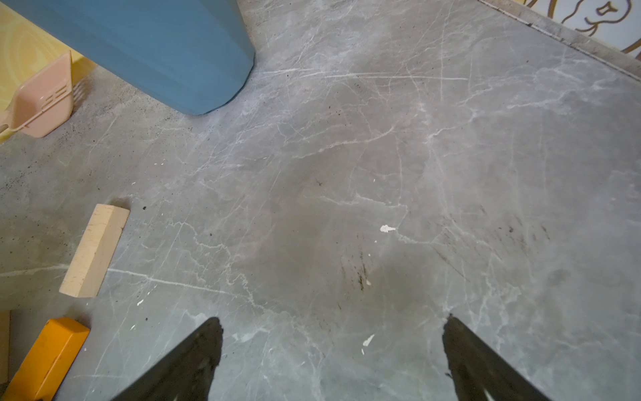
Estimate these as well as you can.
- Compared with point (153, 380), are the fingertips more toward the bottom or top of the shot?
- top
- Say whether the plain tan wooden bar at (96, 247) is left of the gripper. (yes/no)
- yes
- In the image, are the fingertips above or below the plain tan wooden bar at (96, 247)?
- below
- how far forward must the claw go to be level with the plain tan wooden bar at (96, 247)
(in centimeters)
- around 9.7 cm
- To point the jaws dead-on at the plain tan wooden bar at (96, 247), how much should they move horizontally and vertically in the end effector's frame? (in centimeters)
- 20.5 cm to the left and 3.4 cm down
